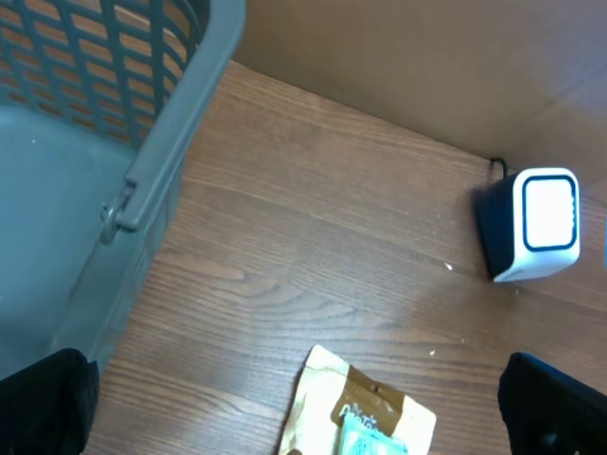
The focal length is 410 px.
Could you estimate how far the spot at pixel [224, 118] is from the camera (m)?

0.501 m

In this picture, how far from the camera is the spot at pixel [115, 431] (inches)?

14.8 in

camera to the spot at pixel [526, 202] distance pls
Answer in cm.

46.5 cm

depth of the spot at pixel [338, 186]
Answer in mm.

508 mm

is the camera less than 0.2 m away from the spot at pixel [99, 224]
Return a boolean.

False

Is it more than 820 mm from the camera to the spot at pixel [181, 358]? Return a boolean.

False

